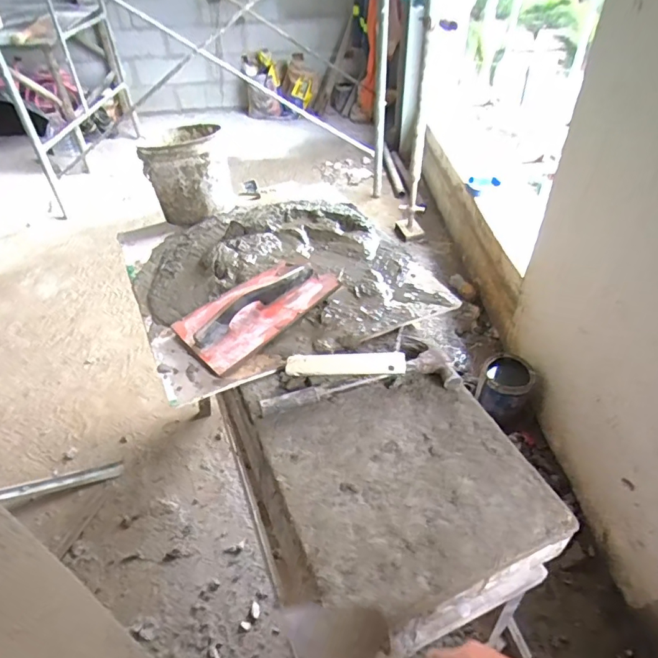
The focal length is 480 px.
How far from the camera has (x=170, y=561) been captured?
1.411m

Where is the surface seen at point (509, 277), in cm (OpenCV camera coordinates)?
(71.4, -20.3, 191.4)

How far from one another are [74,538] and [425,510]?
4.329 feet

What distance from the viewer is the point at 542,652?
3.981ft

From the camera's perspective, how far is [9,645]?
295 millimetres

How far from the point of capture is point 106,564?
4.735ft

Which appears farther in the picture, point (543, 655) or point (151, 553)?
point (151, 553)

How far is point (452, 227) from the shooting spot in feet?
8.534

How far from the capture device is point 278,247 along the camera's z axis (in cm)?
105.4

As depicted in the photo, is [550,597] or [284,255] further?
[550,597]

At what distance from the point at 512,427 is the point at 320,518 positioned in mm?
1274

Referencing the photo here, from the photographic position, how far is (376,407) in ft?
2.547

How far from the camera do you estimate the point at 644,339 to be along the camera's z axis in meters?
1.119

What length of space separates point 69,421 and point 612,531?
1.809 meters

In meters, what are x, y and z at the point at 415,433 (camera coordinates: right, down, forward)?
(0.132, 0.158, 0.735)

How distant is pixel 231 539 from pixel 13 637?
1223mm

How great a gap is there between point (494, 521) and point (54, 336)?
2.129 metres

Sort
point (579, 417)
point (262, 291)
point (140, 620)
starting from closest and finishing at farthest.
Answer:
point (262, 291) < point (140, 620) < point (579, 417)

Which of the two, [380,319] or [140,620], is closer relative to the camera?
[380,319]

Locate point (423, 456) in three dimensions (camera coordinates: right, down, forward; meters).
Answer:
(0.137, 0.185, 0.700)

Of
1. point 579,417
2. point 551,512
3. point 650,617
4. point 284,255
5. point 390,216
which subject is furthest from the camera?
point 390,216

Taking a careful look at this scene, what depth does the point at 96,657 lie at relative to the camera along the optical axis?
405 millimetres

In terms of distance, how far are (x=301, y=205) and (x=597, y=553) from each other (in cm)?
124.0
